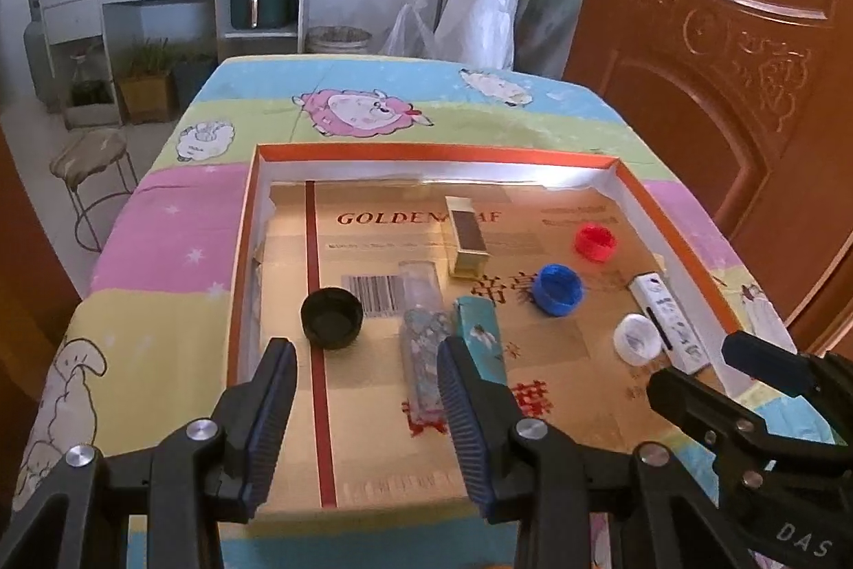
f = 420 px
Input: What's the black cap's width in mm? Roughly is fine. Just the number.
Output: 30
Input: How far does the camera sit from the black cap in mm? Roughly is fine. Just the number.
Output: 207
